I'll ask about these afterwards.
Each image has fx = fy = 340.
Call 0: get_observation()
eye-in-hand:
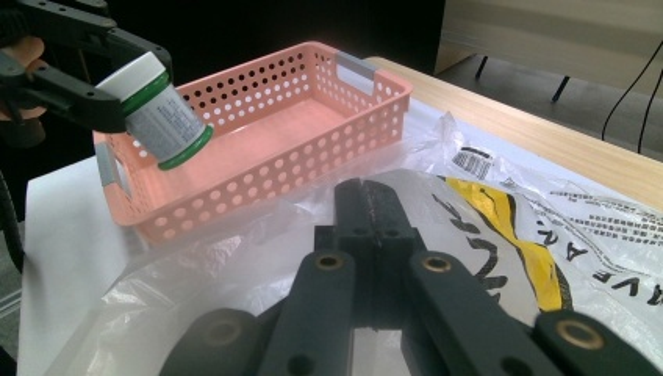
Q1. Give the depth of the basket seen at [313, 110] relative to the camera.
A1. about 493 millimetres

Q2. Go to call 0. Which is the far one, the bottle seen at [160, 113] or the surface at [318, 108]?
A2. the surface at [318, 108]

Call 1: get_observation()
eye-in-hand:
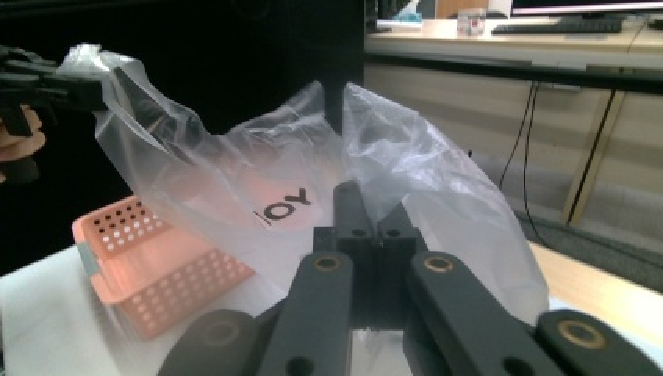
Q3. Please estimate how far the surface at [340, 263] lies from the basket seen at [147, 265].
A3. about 524 millimetres

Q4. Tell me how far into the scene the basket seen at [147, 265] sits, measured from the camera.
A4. about 505 millimetres

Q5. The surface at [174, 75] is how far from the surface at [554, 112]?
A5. about 1439 millimetres

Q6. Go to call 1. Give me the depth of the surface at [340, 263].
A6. about 70 millimetres

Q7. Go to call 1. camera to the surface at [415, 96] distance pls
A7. about 1669 millimetres

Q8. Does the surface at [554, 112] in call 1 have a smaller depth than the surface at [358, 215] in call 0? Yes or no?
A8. no

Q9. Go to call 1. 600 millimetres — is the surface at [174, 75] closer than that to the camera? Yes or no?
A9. no

